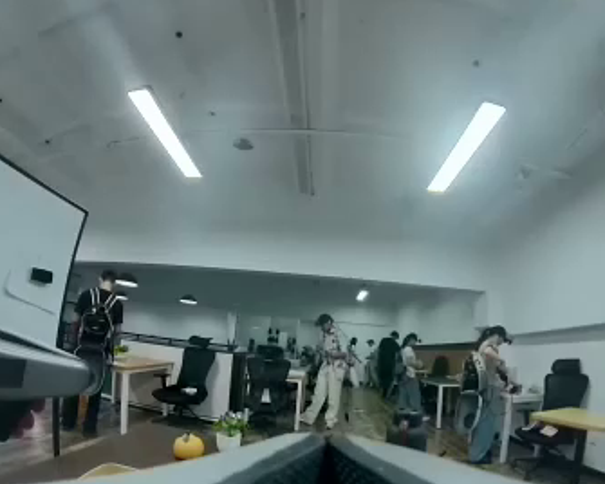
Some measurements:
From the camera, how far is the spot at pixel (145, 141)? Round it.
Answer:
345 centimeters or so.
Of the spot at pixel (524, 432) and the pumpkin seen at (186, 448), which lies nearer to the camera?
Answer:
The pumpkin seen at (186, 448) is nearer.
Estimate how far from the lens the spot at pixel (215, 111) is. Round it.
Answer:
Its depth is about 296 centimeters.
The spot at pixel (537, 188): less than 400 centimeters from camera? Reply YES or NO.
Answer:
YES
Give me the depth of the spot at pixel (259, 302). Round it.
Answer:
Looks like 532 centimeters.
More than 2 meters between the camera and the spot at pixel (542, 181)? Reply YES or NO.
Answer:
YES
